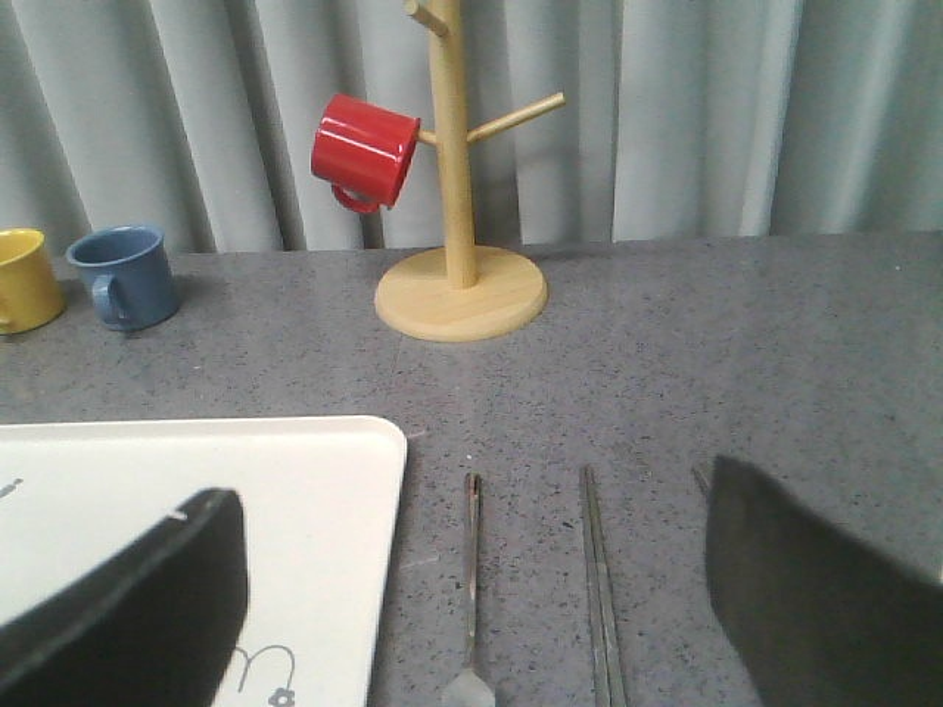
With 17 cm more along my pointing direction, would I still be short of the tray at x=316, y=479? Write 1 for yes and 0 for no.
1

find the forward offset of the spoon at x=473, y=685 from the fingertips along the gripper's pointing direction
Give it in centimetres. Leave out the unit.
15.9

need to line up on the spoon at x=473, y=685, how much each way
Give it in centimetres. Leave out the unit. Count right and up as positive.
(-0.1, -19.6)

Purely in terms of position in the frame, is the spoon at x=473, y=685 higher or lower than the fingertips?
lower

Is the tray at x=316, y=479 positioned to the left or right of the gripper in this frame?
left

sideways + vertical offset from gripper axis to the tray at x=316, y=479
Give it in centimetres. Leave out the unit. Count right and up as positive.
(-9.9, -17.0)

